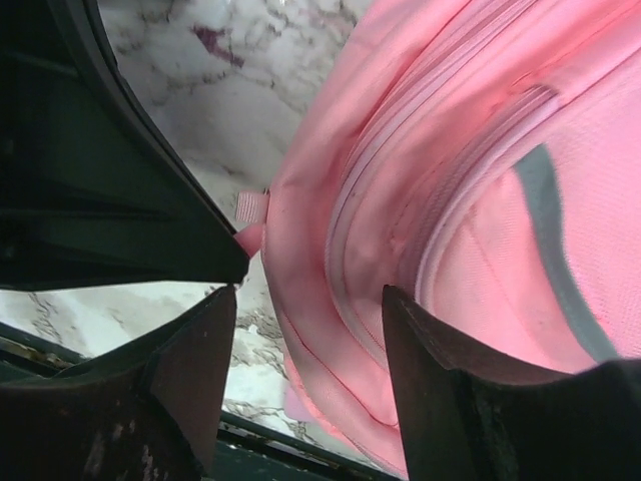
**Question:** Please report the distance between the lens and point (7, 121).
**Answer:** 4.0 in

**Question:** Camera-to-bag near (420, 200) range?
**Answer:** 5.5 in

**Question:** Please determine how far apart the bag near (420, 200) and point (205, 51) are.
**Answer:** 5.0 in

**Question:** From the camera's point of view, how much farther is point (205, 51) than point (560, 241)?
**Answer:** 1.8 in

